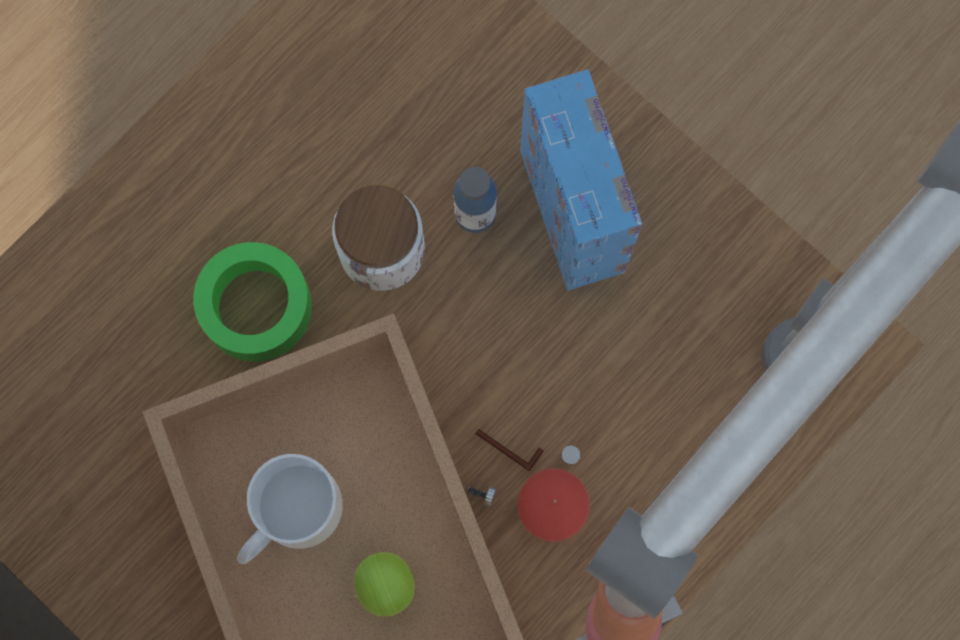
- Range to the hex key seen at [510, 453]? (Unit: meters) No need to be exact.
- 1.8 m
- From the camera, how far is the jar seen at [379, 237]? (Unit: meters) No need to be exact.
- 1.7 m
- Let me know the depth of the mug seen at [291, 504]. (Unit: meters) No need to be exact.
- 1.8 m
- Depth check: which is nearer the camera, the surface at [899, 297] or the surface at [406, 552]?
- the surface at [899, 297]
